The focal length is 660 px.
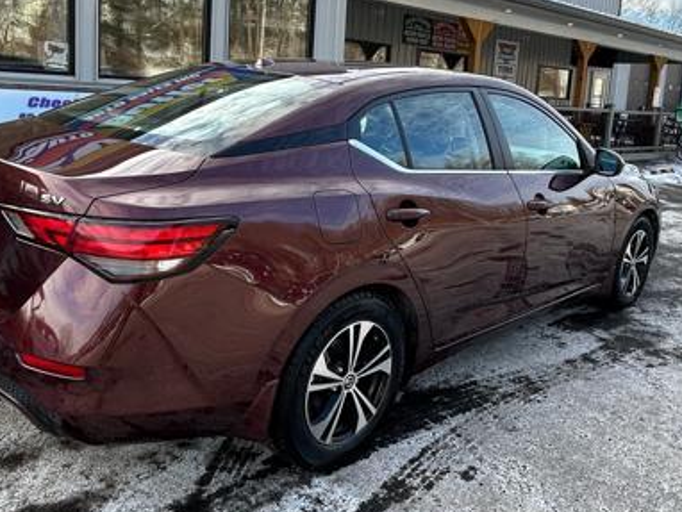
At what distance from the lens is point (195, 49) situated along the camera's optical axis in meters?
7.89

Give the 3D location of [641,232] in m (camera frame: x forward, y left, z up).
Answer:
(4.54, -2.10, 0.17)

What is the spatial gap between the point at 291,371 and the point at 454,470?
2.69 ft

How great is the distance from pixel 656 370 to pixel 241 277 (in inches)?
104

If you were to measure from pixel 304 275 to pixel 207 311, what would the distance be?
35 cm

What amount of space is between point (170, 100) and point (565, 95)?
1710 centimetres

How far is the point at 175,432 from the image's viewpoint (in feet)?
7.16

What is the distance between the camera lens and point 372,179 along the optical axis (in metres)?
2.49

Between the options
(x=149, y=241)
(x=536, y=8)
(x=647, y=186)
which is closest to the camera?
(x=149, y=241)

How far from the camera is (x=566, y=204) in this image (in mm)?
3509

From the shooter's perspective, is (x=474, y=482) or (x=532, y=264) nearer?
(x=474, y=482)

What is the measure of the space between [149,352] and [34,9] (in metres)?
5.97

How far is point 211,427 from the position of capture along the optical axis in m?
2.23

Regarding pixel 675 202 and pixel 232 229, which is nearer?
pixel 232 229

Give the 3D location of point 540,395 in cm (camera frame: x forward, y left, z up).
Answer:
(329, -98, -68)

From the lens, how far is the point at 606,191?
390 centimetres

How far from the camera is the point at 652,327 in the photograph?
4282 mm

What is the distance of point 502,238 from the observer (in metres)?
3.08

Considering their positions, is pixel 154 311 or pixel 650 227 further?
pixel 650 227

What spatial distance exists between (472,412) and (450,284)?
25.5 inches

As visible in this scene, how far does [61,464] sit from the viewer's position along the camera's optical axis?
2.56 meters

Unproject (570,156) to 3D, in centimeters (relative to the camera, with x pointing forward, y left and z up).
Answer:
(369, -131, 58)

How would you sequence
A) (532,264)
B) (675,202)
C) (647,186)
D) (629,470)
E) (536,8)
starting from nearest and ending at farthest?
(629,470), (532,264), (647,186), (675,202), (536,8)
